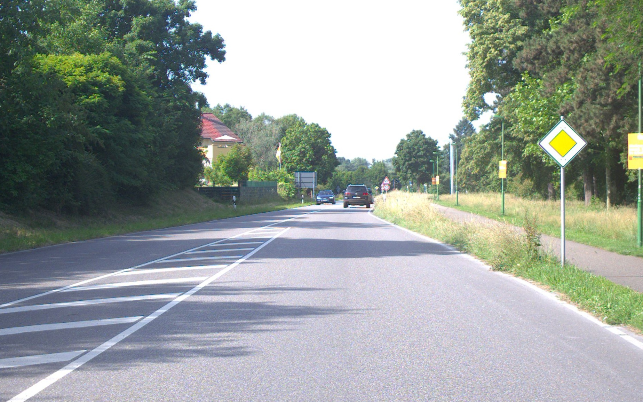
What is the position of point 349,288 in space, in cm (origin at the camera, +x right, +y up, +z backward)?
(42, -132, -1812)

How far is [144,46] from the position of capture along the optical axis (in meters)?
63.4

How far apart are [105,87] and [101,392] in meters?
41.7

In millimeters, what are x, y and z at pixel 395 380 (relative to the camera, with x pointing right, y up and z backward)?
(598, -1436, -9635)

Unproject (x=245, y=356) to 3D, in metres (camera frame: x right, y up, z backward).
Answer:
(-0.70, -1.41, -10.86)

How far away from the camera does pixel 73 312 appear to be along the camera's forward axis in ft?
47.7

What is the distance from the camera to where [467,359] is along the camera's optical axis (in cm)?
1085

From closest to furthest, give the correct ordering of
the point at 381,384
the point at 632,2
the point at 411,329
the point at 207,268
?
1. the point at 381,384
2. the point at 411,329
3. the point at 207,268
4. the point at 632,2

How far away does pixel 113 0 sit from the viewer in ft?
216

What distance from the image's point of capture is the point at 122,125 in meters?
49.4

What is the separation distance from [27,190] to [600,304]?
2885 cm

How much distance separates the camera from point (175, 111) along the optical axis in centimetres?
6792

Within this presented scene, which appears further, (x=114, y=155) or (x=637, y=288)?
(x=114, y=155)

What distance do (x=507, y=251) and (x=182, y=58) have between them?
44.8 meters

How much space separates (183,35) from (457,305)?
2029 inches

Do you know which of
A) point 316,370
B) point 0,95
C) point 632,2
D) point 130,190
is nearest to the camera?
point 316,370

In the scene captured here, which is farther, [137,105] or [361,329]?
[137,105]

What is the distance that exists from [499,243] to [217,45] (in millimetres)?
45905

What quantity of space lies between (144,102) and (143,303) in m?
37.5

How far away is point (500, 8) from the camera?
70084 mm

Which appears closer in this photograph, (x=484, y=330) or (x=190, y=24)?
(x=484, y=330)

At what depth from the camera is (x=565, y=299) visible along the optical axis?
16.7 metres

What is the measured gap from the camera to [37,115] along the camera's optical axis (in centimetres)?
4044
